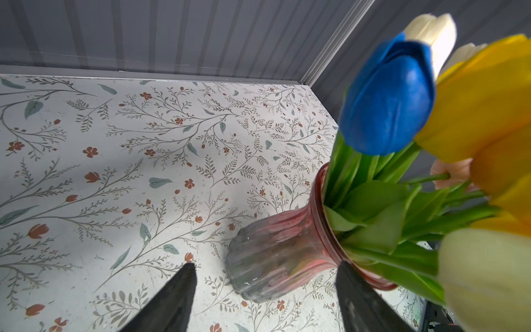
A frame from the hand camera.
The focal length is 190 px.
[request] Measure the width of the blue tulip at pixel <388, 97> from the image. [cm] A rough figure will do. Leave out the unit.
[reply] 3
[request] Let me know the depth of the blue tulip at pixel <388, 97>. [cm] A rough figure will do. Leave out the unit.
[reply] 7
